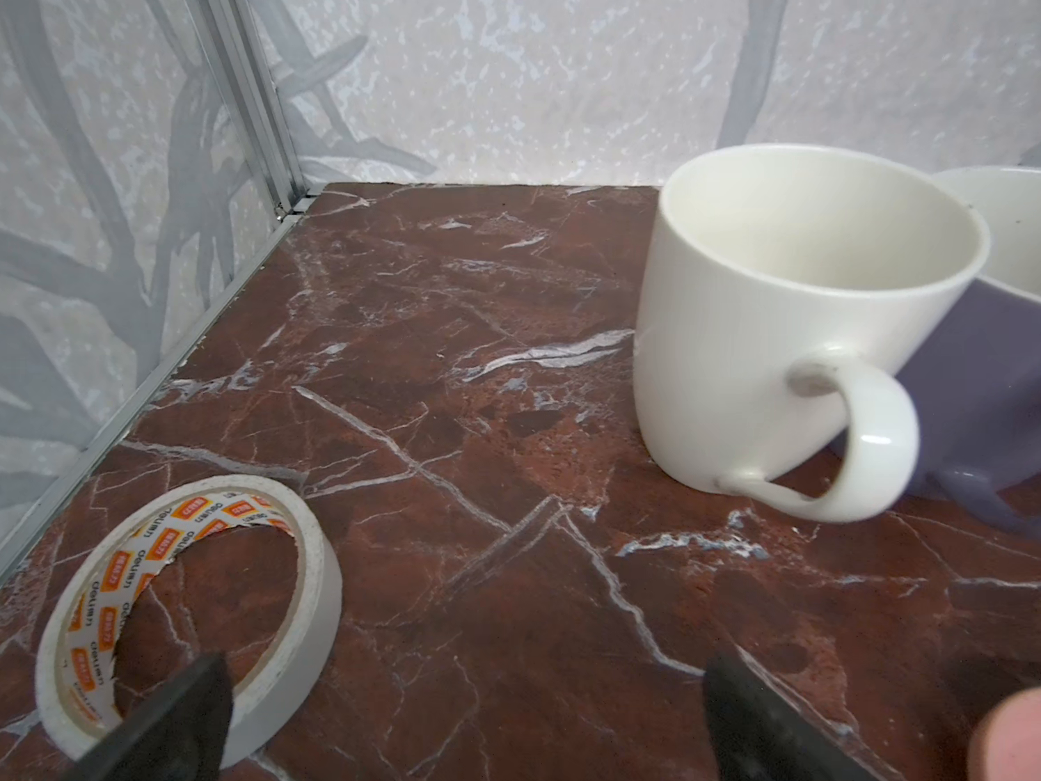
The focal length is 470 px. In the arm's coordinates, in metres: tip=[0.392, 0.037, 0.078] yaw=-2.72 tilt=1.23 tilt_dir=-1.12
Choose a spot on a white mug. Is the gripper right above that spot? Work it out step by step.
White mug: pixel (815, 253)
Where the gripper would land: (488, 761)
Gap right in the picture ~ 0.127 m
Gap up in the picture ~ 0.126 m
Picture right, in the arm's axes = (cos(yaw), sin(yaw)) = (cos(-2.72), sin(-2.72)) = (-0.912, -0.409)
Picture up, in the arm's axes = (-sin(yaw), cos(yaw)) = (0.409, -0.912)
Move = gap right * picture right + gap up * picture up = 0.127 * (-0.912, -0.409) + 0.126 * (0.409, -0.912) = (-0.064, -0.167) m
Goal = tip + move = (0.392, 0.037) + (-0.064, -0.167) = (0.328, -0.130) m
Length of the move = sqrt((-0.064)**2 + (-0.167)**2) = 0.179 m
Lined up (within 0.02 m)? 0.179 >= 0.02, so no
